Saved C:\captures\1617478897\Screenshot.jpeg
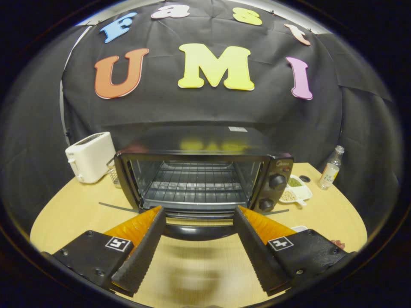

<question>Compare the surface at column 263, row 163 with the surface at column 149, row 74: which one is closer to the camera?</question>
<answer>The surface at column 263, row 163</answer>
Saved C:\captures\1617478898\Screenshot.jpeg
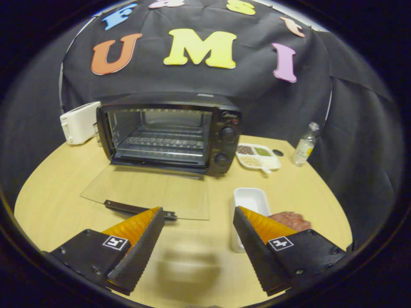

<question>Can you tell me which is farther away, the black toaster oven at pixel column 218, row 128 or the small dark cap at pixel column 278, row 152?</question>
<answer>The small dark cap</answer>
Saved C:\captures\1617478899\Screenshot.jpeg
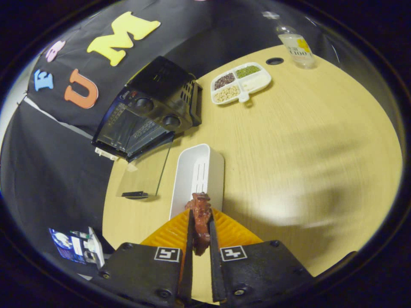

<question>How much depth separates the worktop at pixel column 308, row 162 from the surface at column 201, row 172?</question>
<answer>9.7 cm</answer>
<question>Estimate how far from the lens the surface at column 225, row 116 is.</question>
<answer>29.2 cm</answer>
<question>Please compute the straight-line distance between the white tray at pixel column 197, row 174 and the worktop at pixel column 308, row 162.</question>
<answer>18.7 cm</answer>
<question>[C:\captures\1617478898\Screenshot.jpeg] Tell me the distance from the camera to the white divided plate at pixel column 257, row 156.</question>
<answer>44.7 cm</answer>
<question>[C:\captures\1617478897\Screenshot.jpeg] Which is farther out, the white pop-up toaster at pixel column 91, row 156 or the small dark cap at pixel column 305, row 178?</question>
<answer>The small dark cap</answer>
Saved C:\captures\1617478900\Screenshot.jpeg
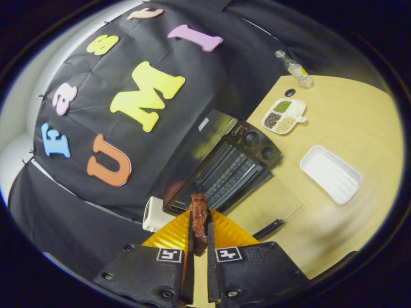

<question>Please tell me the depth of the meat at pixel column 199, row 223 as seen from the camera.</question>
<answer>10.3 cm</answer>
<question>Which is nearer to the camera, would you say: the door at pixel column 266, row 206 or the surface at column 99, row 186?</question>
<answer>The door at pixel column 266, row 206</answer>
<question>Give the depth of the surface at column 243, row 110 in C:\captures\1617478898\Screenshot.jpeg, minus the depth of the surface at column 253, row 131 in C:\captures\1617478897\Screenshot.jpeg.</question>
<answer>28.8 cm</answer>
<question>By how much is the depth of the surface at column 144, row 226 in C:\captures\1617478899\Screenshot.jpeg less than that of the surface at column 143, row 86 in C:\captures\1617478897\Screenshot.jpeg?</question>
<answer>22.2 cm</answer>
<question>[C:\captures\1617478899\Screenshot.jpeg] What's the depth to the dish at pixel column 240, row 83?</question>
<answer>28.4 cm</answer>
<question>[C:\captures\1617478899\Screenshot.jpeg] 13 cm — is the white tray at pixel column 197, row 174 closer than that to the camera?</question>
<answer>No</answer>
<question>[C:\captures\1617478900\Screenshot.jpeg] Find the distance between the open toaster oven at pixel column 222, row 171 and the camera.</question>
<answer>49.8 cm</answer>
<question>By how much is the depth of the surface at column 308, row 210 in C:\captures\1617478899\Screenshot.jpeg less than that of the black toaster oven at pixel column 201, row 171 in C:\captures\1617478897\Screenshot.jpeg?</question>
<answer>31.1 cm</answer>
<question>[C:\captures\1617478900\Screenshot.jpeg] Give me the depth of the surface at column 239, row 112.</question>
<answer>68.0 cm</answer>
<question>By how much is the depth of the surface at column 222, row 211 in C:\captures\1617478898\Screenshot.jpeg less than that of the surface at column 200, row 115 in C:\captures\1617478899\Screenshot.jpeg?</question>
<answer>9.2 cm</answer>
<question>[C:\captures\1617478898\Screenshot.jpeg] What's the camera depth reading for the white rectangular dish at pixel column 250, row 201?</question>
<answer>27.3 cm</answer>
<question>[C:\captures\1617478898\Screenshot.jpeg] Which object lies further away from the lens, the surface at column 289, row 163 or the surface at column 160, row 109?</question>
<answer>The surface at column 289, row 163</answer>
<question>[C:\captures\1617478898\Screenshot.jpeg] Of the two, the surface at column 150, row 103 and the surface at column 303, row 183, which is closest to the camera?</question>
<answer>The surface at column 150, row 103</answer>
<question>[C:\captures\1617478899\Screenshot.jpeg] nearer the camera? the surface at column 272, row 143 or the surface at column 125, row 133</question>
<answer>The surface at column 272, row 143</answer>
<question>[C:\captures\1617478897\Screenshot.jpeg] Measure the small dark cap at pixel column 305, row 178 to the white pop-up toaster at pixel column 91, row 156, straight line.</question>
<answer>81.5 cm</answer>
